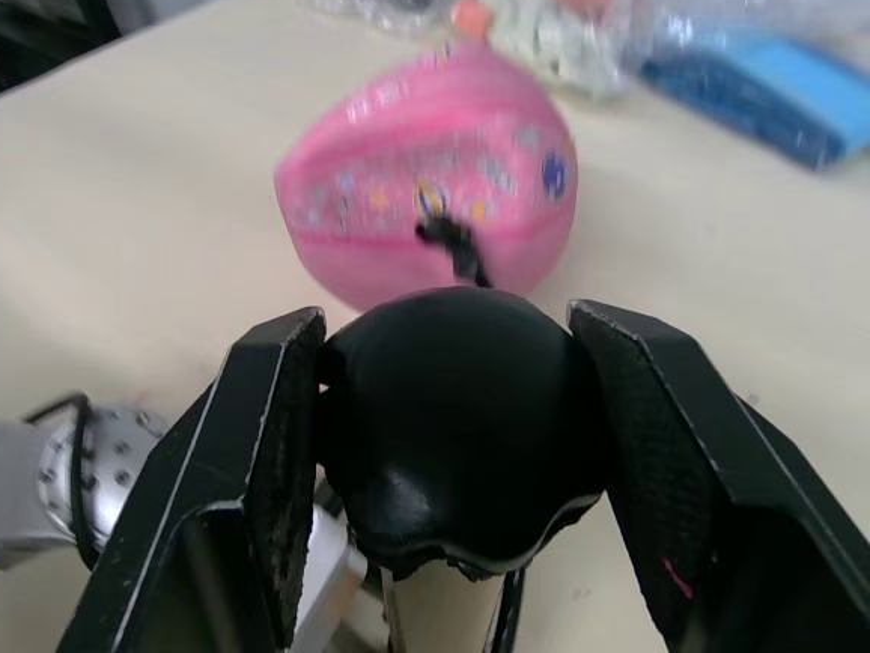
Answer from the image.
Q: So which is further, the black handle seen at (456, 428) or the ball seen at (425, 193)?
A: The ball.
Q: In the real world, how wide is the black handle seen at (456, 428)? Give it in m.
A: About 0.041m.
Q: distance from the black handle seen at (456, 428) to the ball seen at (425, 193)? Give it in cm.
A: About 23.9cm.
